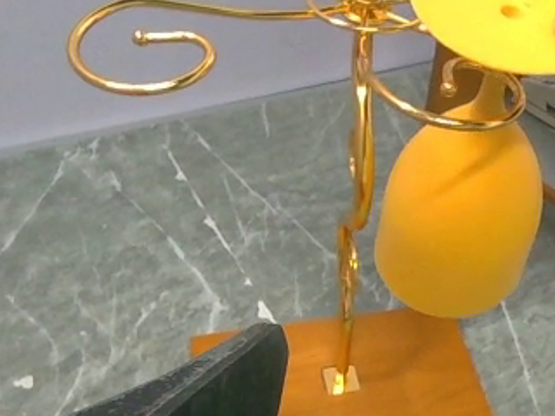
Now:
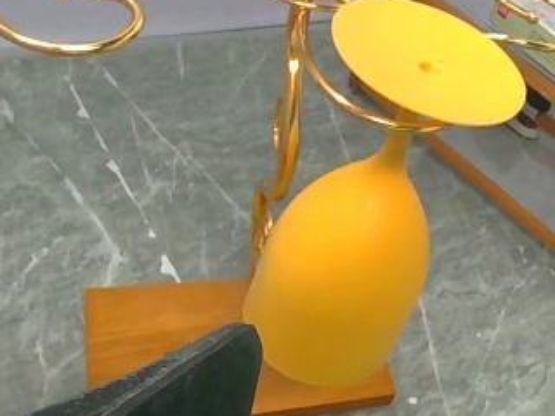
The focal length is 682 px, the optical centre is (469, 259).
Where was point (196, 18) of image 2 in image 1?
[277, 79]
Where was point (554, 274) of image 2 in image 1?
out of view
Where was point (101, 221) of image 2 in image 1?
[201, 273]
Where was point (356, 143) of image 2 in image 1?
hidden
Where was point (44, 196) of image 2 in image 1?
[150, 255]
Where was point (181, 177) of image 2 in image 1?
[272, 226]
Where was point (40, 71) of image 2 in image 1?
[142, 143]
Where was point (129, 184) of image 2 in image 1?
[225, 237]
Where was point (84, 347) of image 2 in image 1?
hidden
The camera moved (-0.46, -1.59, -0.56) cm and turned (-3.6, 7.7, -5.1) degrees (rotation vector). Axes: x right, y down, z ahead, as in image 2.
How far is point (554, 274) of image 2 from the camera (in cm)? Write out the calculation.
Same point in image 1: out of view, so can't triangulate
Estimated depth: about 70.4 cm
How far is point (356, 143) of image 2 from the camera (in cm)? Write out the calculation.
Same point in image 1: hidden, so can't triangulate
Estimated depth: about 72.7 cm
